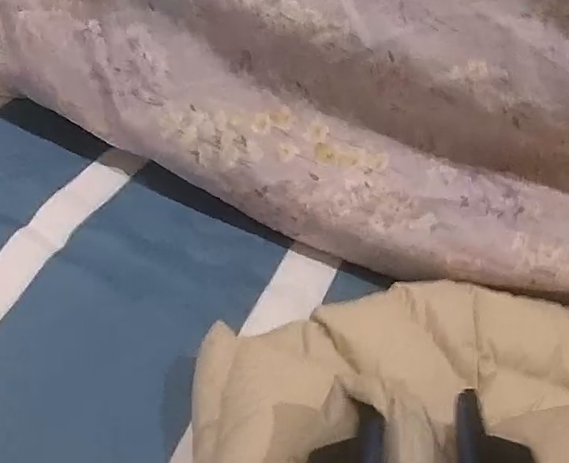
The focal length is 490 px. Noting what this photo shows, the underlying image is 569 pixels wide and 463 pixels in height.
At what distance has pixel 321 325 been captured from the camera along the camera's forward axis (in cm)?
19.7

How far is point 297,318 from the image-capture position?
0.232m

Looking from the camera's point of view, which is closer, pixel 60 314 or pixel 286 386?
pixel 286 386

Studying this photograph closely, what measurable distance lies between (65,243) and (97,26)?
0.115 metres

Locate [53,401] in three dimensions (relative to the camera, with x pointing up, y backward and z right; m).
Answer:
(-0.065, -0.180, -0.102)

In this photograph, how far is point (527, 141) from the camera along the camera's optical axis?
0.208m

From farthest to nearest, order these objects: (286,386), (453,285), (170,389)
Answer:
(453,285) → (170,389) → (286,386)

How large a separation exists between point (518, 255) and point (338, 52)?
0.132 metres

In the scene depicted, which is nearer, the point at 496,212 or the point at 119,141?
the point at 496,212

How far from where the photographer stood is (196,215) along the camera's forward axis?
26.4 cm

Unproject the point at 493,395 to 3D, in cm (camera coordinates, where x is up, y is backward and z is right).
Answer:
(-6.8, -18.0, 8.5)

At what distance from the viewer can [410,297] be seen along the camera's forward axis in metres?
0.209

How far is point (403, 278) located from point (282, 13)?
147mm

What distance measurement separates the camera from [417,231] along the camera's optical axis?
0.751 ft

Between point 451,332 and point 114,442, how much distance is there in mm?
149

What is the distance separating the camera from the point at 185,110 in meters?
0.242

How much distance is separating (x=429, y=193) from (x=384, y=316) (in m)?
0.069

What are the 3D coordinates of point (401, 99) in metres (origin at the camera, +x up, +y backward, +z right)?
(0.063, -0.219, 0.052)

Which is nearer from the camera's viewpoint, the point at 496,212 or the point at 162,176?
the point at 496,212

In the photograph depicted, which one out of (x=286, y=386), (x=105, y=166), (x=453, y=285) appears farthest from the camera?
(x=105, y=166)

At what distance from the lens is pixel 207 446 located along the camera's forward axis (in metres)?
0.140

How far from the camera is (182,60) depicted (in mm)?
238

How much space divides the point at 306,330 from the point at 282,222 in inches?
2.76
